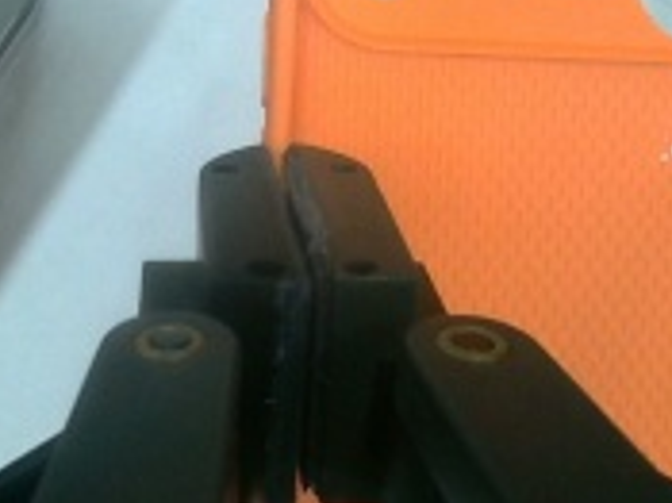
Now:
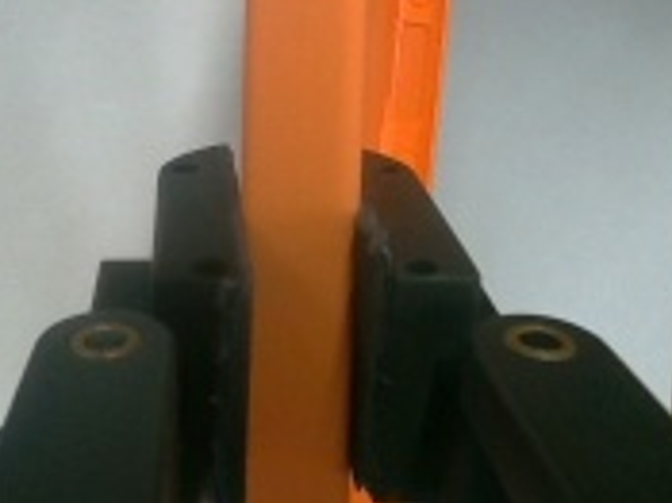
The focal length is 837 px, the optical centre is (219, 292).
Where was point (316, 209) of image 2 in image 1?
moved
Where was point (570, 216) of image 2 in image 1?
out of view
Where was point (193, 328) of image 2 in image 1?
on the gripper
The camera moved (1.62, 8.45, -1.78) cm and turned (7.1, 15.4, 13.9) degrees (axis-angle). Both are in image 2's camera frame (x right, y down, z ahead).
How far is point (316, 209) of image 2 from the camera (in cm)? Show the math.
In image 1: it moved, so can't triangulate
Depth ~ 7.7 cm
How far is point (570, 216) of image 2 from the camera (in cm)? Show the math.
In image 1: out of view, so can't triangulate
Depth ~ 23.3 cm
